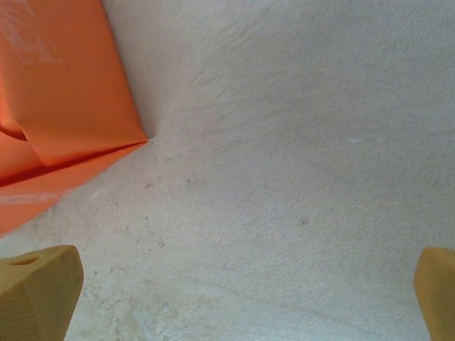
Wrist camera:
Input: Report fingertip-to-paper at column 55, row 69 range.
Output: 118 mm
